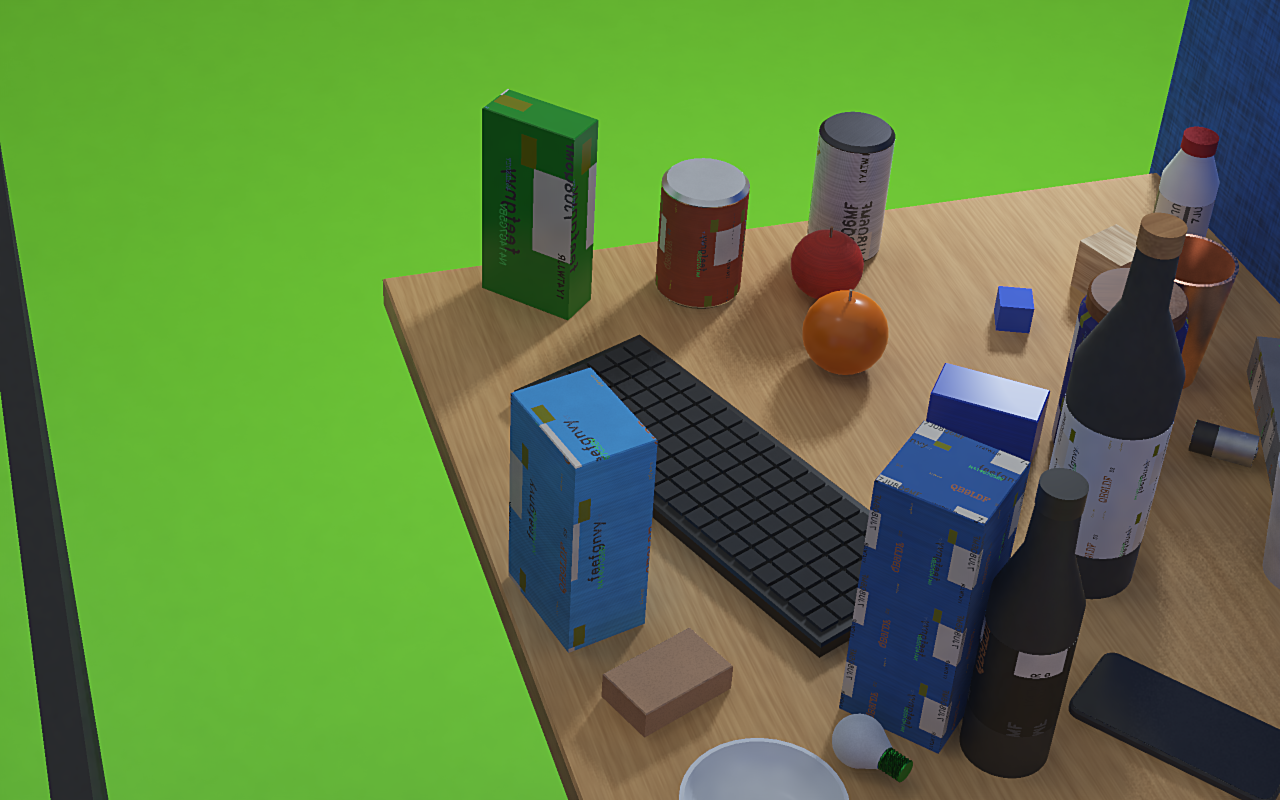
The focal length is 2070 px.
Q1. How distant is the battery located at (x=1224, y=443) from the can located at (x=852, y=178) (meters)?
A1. 0.4 m

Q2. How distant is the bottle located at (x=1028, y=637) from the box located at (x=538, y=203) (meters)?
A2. 0.6 m

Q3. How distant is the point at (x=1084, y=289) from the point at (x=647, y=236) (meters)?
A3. 1.6 m

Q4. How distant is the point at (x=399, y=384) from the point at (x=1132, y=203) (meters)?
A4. 1.4 m

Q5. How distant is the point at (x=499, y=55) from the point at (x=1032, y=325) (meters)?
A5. 2.2 m

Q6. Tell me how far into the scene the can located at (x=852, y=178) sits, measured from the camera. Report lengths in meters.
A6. 1.8 m

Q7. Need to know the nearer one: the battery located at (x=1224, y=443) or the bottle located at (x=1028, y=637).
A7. the bottle

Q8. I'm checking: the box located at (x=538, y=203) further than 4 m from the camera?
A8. no

